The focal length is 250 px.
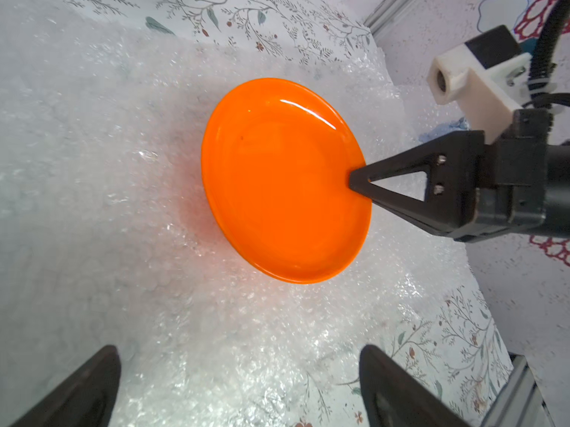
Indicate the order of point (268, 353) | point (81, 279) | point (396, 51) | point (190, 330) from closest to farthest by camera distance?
point (81, 279) → point (190, 330) → point (268, 353) → point (396, 51)

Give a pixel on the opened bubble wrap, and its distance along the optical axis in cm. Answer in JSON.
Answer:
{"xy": [55, 187], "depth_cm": 14.2}

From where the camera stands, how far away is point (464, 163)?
0.624 feet

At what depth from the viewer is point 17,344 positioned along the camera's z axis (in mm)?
111

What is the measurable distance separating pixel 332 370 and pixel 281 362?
59mm

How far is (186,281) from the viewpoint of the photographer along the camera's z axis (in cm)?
17.7

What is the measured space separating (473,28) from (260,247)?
0.665 metres

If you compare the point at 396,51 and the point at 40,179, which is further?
the point at 396,51

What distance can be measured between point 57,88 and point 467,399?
54.8 centimetres

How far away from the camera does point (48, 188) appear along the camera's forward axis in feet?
0.457

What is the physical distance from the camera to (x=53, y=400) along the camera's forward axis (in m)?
0.050

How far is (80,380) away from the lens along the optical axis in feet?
0.191

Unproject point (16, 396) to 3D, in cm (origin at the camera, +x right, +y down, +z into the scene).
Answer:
(-13.4, 8.7, 10.6)

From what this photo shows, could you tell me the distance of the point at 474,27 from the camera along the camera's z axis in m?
0.577

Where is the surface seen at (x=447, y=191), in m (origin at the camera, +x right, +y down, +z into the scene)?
(0.108, -0.014, 0.194)

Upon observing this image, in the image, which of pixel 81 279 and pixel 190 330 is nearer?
pixel 81 279

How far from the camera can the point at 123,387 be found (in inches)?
2.91

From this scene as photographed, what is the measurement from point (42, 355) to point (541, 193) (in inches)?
11.18
